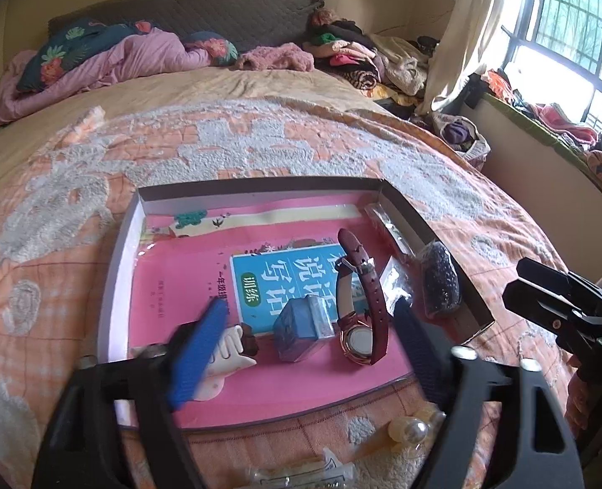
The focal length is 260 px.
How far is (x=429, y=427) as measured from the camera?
128 mm

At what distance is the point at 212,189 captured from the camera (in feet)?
0.863

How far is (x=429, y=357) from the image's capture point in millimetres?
73

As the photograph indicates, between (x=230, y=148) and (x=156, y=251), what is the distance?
234mm

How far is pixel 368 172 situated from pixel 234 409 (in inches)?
14.82

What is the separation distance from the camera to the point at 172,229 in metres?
0.247

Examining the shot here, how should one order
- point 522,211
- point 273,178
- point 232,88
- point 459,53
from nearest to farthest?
point 273,178 < point 522,211 < point 232,88 < point 459,53

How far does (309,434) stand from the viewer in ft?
0.452

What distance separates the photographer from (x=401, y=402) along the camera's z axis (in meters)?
0.160

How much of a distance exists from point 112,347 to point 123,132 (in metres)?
0.465

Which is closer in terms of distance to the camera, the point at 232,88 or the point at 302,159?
the point at 302,159

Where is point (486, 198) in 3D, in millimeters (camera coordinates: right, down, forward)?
(377, -91, 422)

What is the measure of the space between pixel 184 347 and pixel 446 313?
0.217 metres

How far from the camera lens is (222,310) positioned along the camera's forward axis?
104mm

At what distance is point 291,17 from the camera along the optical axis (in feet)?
4.324

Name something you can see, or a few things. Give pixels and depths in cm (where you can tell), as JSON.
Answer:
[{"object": "shallow box", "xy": [119, 262], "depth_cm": 17.4}, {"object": "maroon-strapped watch", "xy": [364, 303]}, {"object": "clear bag", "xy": [308, 483]}, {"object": "white comb", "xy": [223, 355], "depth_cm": 13.4}, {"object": "blue wrapped cube", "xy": [301, 332], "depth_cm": 14.7}]

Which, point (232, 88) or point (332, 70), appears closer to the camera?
point (232, 88)

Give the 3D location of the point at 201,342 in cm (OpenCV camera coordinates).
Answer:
(-3.6, 3.5, 8.4)
